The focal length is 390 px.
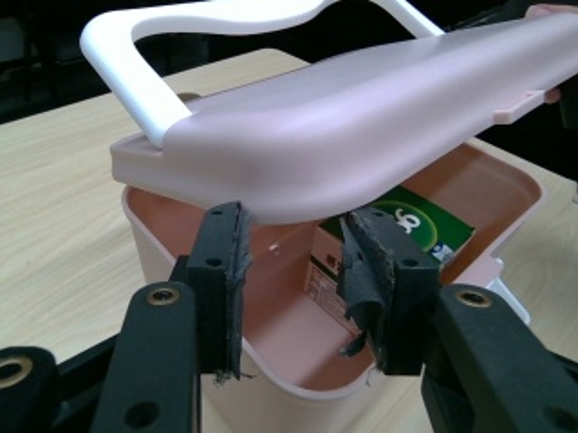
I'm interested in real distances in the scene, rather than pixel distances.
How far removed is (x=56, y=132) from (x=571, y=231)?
584mm

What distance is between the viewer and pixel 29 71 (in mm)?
1430

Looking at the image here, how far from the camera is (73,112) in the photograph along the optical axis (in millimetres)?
496

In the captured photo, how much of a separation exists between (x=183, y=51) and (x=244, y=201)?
241.7cm

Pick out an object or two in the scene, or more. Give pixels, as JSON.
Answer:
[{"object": "box wall", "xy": [167, 235]}]

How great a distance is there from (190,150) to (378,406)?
21.7 cm

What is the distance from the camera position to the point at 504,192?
0.272m

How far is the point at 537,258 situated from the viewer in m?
0.385

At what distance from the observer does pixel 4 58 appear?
140.2cm

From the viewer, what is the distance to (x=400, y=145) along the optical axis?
128 mm

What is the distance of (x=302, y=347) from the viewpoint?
0.944ft

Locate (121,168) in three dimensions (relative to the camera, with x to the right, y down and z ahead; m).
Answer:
(-0.087, -0.025, 0.197)

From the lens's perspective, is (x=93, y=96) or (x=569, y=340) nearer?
(x=569, y=340)

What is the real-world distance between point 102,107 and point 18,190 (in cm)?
18.3

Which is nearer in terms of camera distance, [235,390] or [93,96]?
[235,390]

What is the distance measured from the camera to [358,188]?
113 mm

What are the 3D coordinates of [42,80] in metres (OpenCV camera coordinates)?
(-1.184, -0.655, 1.787)

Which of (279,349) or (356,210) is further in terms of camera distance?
(279,349)
